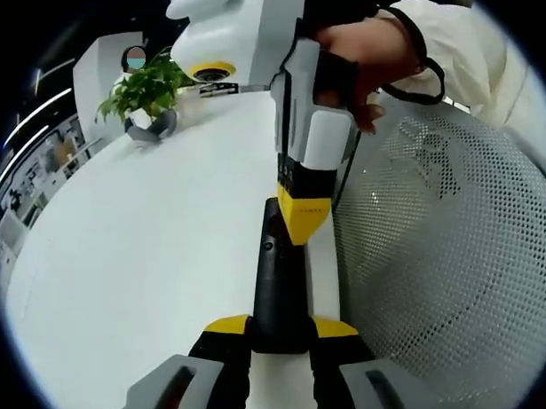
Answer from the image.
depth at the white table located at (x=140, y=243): 0.179 meters
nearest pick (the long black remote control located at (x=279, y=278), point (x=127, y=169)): The long black remote control located at (x=279, y=278)
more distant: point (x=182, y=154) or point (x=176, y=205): Point (x=182, y=154)
